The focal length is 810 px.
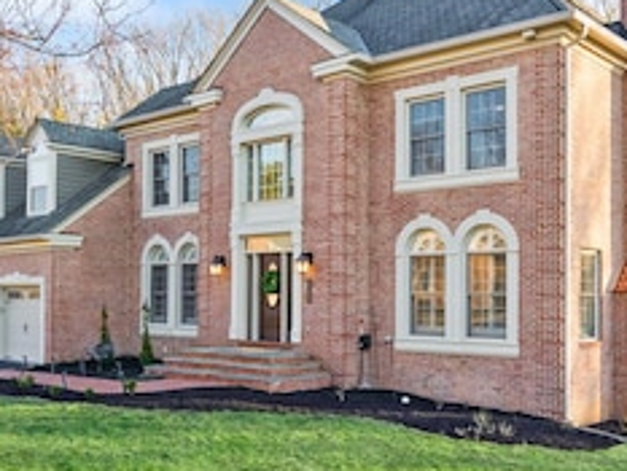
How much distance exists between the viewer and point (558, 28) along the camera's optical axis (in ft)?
41.2

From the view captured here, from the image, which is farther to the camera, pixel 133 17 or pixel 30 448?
pixel 30 448

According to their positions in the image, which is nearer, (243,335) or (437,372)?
(437,372)

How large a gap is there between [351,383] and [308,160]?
167 inches

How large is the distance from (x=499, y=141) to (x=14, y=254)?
13.4 m

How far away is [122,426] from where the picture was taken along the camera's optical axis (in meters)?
10.2

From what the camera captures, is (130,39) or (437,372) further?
(437,372)

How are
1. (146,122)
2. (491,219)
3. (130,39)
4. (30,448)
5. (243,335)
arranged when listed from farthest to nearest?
(146,122), (243,335), (491,219), (30,448), (130,39)

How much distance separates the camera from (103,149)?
22.3 m

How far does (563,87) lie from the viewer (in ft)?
41.5

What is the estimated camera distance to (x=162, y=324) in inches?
752

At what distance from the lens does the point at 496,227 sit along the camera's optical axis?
13.3 metres

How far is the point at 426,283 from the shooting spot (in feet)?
46.7

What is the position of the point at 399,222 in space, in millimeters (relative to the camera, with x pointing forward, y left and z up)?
(14548, -1537, 218)

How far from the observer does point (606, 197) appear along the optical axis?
1362 centimetres

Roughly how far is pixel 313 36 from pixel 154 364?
312 inches

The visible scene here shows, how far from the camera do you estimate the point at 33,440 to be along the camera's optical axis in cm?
935

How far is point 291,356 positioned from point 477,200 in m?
4.34

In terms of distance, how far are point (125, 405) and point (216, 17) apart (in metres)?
25.3

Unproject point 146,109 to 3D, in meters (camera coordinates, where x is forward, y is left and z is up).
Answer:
(20.34, 4.20, 3.13)

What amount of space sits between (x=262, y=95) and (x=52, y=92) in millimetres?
8205

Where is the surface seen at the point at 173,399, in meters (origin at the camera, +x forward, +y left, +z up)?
(12.72, 2.25, -2.64)

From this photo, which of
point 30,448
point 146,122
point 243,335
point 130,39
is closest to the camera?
point 130,39
